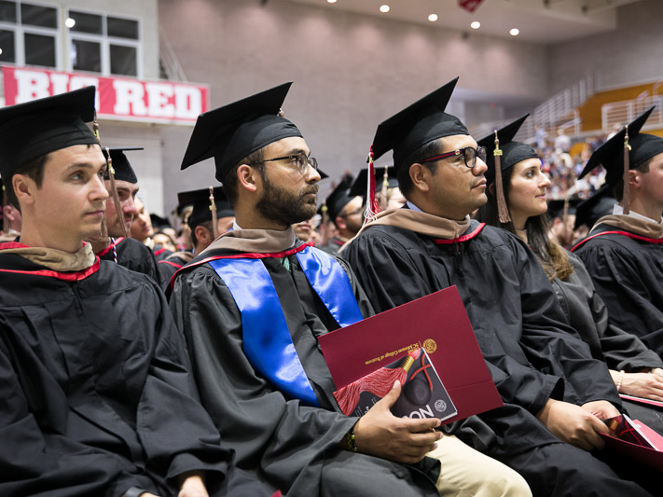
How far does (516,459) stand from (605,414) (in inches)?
17.4

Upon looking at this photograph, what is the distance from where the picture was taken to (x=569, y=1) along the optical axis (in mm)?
23168

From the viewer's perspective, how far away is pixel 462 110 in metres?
24.9

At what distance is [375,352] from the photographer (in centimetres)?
238

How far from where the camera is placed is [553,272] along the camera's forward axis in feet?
12.4

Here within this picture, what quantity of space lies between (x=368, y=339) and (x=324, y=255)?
27.3 inches

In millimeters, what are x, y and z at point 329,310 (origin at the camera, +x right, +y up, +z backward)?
(-8, -251, -2791)

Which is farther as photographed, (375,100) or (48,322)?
(375,100)

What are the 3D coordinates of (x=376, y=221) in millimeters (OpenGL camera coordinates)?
(225, 136, -3438)

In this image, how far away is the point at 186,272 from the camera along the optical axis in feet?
8.87

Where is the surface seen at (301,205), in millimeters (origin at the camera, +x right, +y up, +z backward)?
(-125, 180, -2861)

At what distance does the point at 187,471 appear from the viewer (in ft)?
6.84

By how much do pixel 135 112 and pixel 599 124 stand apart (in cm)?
1713

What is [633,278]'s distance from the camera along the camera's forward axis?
4171 mm

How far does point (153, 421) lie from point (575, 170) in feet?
61.1

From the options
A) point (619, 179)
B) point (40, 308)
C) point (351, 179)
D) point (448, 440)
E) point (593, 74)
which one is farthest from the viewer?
point (593, 74)

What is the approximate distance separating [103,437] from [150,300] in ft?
1.75

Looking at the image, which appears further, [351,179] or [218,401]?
[351,179]

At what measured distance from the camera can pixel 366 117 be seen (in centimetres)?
2207

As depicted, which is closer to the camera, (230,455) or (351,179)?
(230,455)

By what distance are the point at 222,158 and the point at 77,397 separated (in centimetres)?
122

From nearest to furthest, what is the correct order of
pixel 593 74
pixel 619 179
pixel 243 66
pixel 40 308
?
pixel 40 308 < pixel 619 179 < pixel 243 66 < pixel 593 74

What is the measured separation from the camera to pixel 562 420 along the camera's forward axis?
2.81 metres
